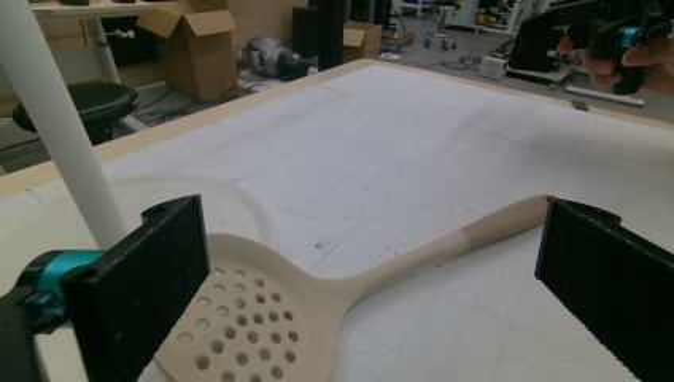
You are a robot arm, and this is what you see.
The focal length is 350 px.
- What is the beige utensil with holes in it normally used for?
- It is used for lifting food out of liquid and letting the liquid drain away.
- Which one is closer to the lens, the spoon at [263, 317] or pixel [455, 290], in this image?
- the spoon at [263, 317]
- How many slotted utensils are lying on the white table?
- Just one.
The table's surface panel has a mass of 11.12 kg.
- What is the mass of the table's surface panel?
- The table's surface panel has a mass of 11.12 kg.
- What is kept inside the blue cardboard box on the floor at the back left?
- That cardboard box is brown, not blue.
